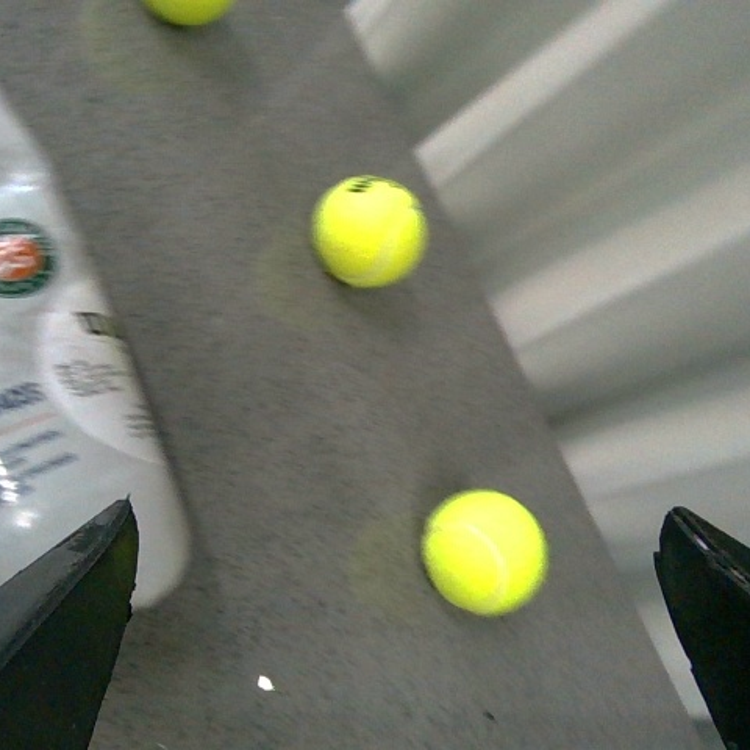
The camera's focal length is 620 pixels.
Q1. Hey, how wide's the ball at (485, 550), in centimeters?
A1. 7.0 centimeters

